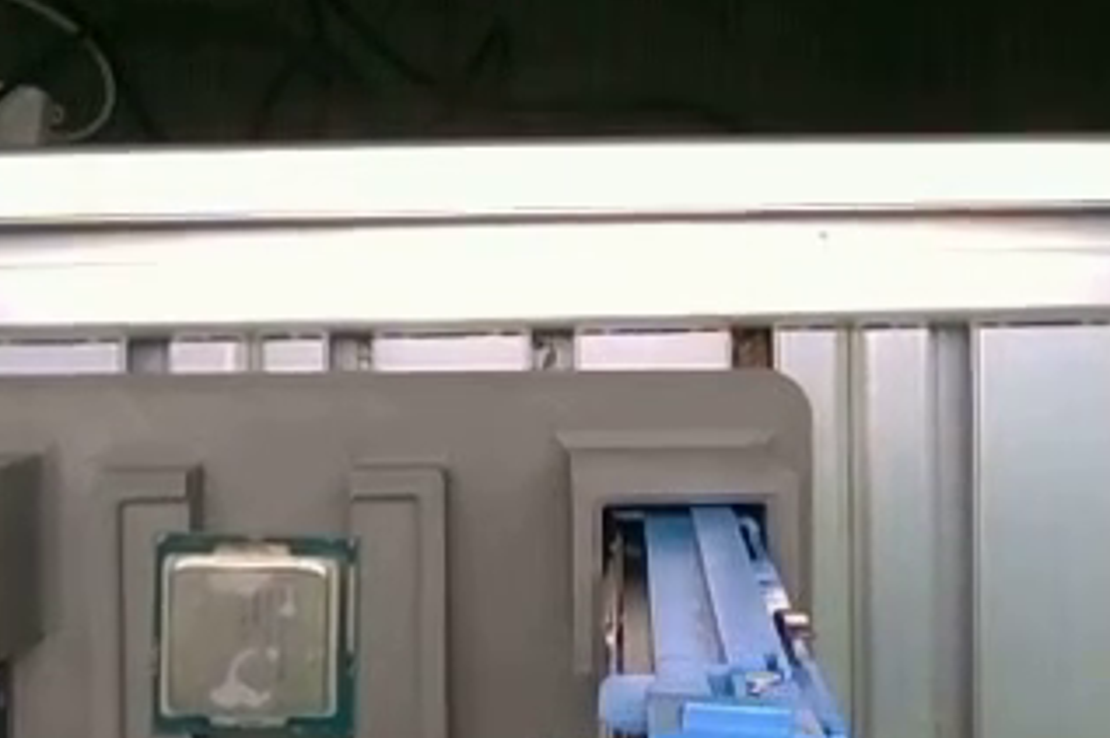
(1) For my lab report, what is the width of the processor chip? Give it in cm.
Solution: ~3.4 cm
